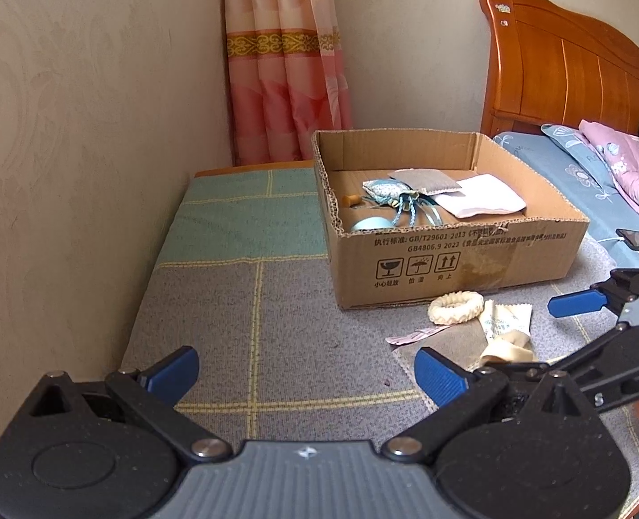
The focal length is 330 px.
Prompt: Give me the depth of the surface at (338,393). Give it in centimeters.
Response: It's roughly 21 centimeters from the lens.

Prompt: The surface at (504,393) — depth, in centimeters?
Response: Looks like 8 centimeters.

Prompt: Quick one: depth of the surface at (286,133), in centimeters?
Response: Depth: 82 centimeters.

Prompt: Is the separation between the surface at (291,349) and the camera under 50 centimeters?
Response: Yes.

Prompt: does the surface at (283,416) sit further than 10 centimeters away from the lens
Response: Yes.

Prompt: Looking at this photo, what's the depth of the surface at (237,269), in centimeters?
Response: Somewhere near 31 centimeters.

